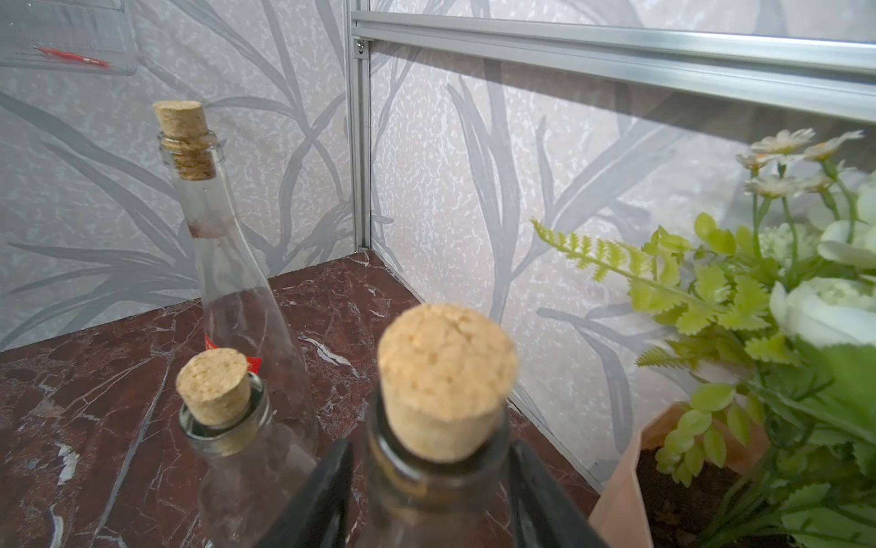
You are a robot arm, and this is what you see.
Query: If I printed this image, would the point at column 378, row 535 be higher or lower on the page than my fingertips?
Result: lower
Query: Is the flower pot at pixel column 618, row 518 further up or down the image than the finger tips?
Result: down
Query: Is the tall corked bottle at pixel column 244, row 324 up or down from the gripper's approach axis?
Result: down
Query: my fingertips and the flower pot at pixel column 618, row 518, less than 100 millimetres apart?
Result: no
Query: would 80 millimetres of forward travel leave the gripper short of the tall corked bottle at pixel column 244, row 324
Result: yes
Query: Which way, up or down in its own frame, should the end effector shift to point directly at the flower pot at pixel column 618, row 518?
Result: down
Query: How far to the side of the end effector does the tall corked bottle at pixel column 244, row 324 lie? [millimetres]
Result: left: 136 millimetres
